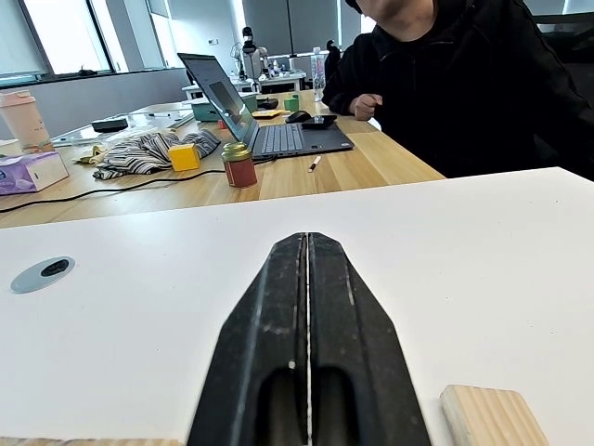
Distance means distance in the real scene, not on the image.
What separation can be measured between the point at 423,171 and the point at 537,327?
37.6 cm

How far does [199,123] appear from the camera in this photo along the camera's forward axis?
1176 millimetres

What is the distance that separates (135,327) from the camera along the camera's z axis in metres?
0.236

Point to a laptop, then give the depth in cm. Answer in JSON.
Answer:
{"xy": [269, 136], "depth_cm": 83.2}

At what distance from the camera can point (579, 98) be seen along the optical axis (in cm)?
57.6

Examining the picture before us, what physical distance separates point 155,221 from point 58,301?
0.515 feet

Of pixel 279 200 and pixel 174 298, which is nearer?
pixel 174 298

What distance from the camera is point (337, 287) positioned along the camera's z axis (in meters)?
0.066

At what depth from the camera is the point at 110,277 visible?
302mm

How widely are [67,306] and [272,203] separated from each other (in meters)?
0.263

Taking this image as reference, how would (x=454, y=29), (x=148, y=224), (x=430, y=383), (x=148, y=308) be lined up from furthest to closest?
(x=454, y=29) → (x=148, y=224) → (x=148, y=308) → (x=430, y=383)

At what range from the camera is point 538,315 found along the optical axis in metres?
0.211

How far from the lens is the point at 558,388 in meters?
0.165

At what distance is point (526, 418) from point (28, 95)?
1.177m

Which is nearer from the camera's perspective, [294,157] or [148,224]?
[148,224]

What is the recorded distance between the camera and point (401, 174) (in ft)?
1.711

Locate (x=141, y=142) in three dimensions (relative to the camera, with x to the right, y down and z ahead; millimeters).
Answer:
(-416, -230, 728)

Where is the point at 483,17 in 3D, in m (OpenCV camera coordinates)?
(0.391, -0.465, 0.604)
